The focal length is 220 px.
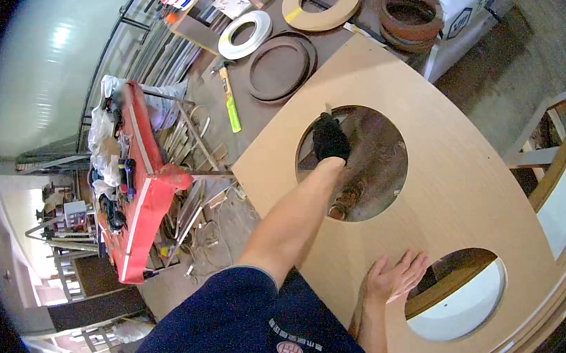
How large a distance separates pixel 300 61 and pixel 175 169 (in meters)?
0.823

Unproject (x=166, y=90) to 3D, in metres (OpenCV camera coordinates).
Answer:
(-1.242, -0.883, 1.883)

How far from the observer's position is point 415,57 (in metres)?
0.542

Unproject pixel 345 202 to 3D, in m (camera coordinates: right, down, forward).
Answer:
(0.379, 0.164, 1.266)

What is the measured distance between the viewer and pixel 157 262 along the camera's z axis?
1.847 m

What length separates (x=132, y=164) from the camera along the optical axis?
951mm

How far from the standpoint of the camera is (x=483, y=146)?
345 millimetres

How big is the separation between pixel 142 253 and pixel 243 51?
1581 mm

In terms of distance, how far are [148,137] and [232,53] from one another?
2.401 feet

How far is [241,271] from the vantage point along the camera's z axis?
0.270 metres

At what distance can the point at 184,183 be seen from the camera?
1131mm

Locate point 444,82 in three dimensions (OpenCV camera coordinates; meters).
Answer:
(0.833, -0.489, 0.801)

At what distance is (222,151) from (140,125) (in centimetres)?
71.3

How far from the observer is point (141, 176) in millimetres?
952

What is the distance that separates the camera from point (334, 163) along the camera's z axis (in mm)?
430

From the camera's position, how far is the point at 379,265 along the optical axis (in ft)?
1.415

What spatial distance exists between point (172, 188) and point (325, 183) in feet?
3.254
